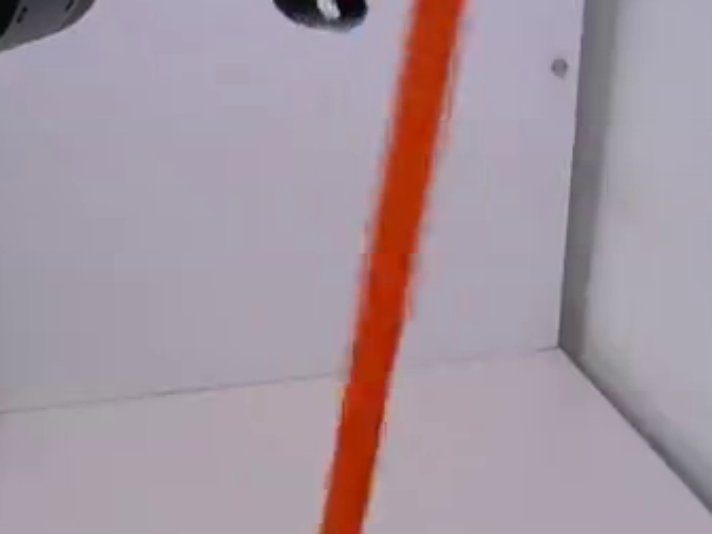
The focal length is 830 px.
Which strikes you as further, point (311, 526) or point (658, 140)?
point (658, 140)

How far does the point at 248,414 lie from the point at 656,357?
38.6 cm

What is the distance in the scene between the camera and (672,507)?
689 millimetres

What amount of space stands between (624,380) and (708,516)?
18.8cm

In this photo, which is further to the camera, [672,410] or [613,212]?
[613,212]

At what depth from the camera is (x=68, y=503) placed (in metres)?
0.68

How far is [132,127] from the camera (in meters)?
0.76

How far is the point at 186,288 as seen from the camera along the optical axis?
821 millimetres

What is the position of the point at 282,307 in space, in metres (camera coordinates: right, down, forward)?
(-0.077, 0.042, 0.850)

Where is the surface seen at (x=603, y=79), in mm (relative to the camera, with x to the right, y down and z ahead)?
(232, -178, 840)

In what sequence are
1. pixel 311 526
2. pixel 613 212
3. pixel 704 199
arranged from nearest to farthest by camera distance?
pixel 311 526 < pixel 704 199 < pixel 613 212

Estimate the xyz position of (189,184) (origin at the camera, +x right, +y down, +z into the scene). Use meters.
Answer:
(-0.160, -0.078, 0.787)

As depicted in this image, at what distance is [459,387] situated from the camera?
865 mm

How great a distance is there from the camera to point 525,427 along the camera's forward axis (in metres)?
0.80

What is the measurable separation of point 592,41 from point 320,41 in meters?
0.26

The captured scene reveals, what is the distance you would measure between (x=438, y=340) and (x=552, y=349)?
0.13m

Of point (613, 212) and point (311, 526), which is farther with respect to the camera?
point (613, 212)

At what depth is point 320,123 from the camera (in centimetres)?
79.4

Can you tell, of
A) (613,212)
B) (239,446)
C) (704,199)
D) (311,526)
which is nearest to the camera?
(311,526)

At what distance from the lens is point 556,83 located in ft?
2.74

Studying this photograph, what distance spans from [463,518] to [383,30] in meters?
0.43

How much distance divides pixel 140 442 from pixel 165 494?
0.09 meters

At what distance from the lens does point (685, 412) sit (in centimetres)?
74.7
